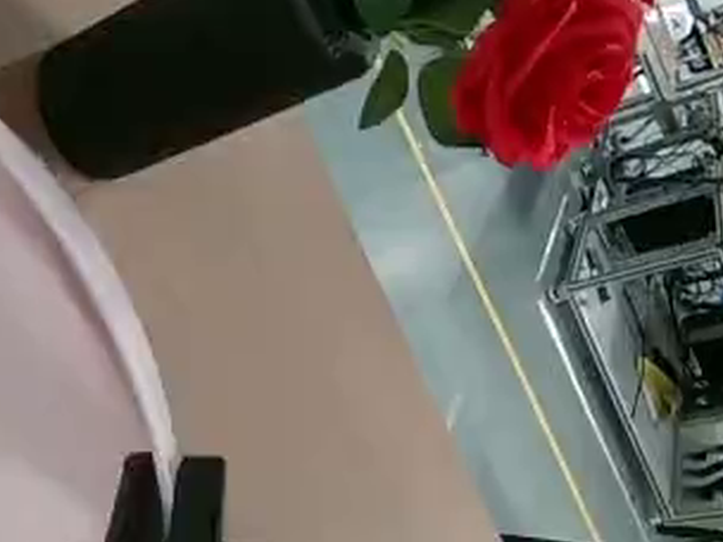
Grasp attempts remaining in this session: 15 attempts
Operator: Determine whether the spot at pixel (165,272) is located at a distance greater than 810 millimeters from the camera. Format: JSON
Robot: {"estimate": false}
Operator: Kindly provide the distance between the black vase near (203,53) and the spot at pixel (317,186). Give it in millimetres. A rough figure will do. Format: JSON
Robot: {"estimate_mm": 345}
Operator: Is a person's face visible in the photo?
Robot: No, it is not.
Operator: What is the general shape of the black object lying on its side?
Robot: Cylindrical
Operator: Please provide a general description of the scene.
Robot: A robot's gripper is positioned at the curved rim of a pale pink object on a light brown surface, near a dark vessel that holds an artificial-looking flower. Beyond the surface, there is a grey floor marked with a yellow line. Metal frames holding cables and equipment stand on the right.
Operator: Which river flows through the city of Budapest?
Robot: The Danube flows through Budapest.
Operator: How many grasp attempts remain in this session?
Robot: 15 attempts
